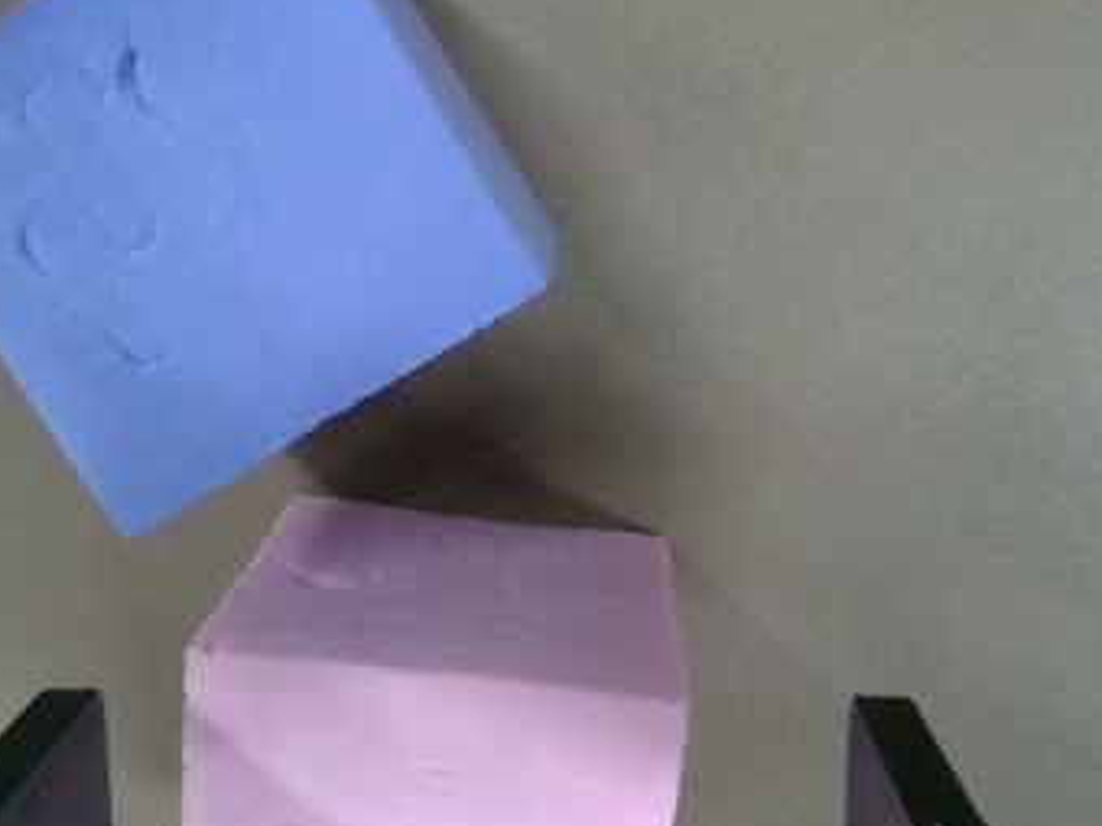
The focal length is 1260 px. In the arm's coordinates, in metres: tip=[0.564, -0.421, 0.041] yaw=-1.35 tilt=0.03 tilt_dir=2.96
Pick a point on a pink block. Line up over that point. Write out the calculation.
Pink block: at (440, 707)
Going straight down, the gripper lands at: (477, 767)
Gap right in the image ≈ -0.003 m
Gap up in the image ≈ 0.015 m
Image right, in the arm's axes = (cos(yaw), sin(yaw)) = (cos(-1.35), sin(-1.35)) = (0.219, -0.976)
Image up, in the arm's axes = (-sin(yaw), cos(yaw)) = (0.976, 0.219)
Move = gap right · image right + gap up · image up = -0.003 · (0.219, -0.976) + 0.015 · (0.976, 0.219) = (0.014, 0.006) m
Goal = tip + move = (0.564, -0.421) + (0.014, 0.006) = (0.578, -0.415) m
Length of the move = √(0.014² + 0.006²) = 0.015 m
Lined up before moving (within 0.02 m)? 0.015 < 0.02, so yes
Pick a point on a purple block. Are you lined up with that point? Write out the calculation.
Purple block: at (209, 186)
Going straight down, the gripper lands at: (477, 767)
Gap right in the image ≈ -0.027 m
Gap up in the image ≈ 0.077 m
Image right, in the arm's axes = (cos(yaw), sin(yaw)) = (cos(-1.35), sin(-1.35)) = (0.219, -0.976)
Image up, in the arm's axes = (-sin(yaw), cos(yaw)) = (0.976, 0.219)
Move = gap right · image right + gap up · image up = -0.027 · (0.219, -0.976) + 0.077 · (0.976, 0.219) = (0.069, 0.043) m
Goal = tip + move = (0.564, -0.421) + (0.069, 0.043) = (0.633, -0.378) m
Length of the move = √(0.069² + 0.043²) = 0.081 m
Lined up (within 0.02 m)? 0.081 ≥ 0.02, so no
